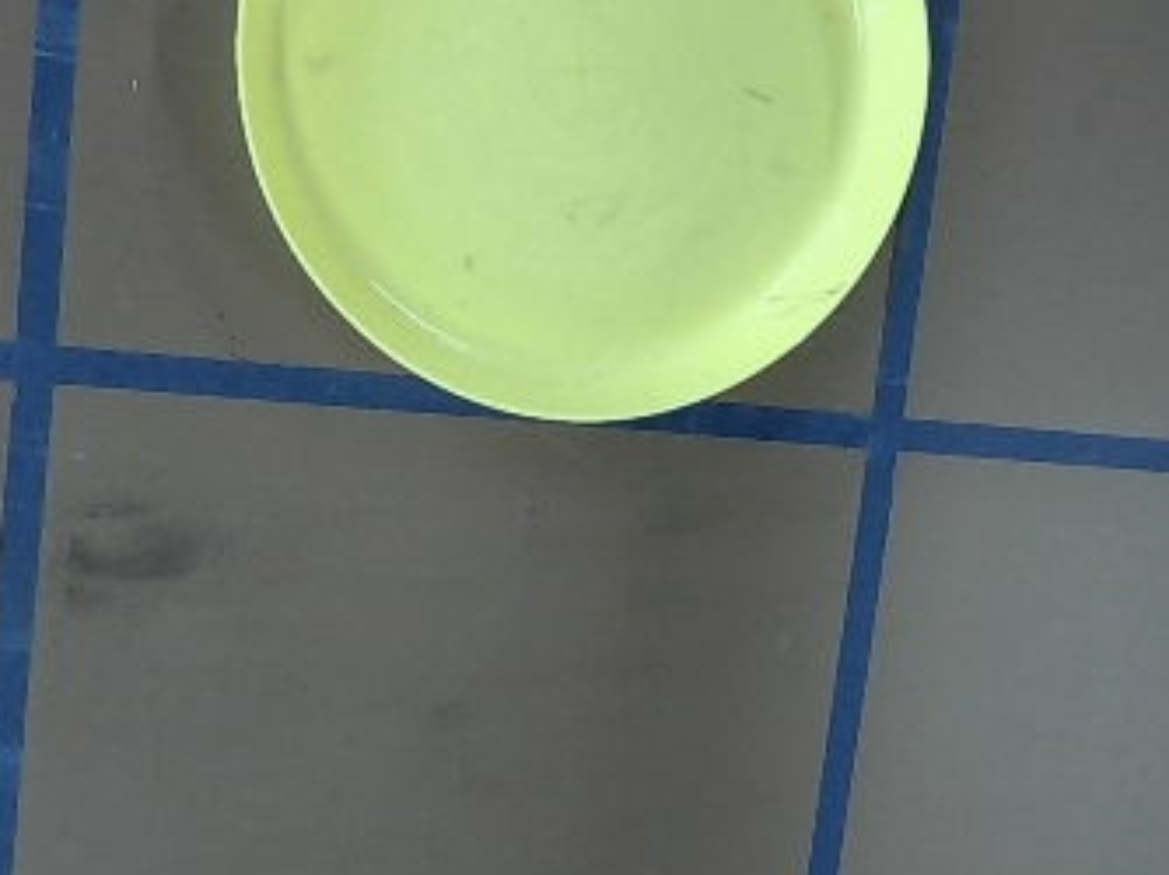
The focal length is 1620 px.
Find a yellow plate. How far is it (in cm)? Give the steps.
Pixel: (582, 22)
Endpoints: (239, 54), (925, 54)
Span in the image = 925 - 239 = 686 px
Physical span ≈ 18.4 cm
Depth = focal length * physical span / span in the image = 1620 * 18.4 / 686 = 43.5 cm
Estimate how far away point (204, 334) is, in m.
0.421
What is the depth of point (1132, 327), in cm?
48.6
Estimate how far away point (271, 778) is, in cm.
44.3
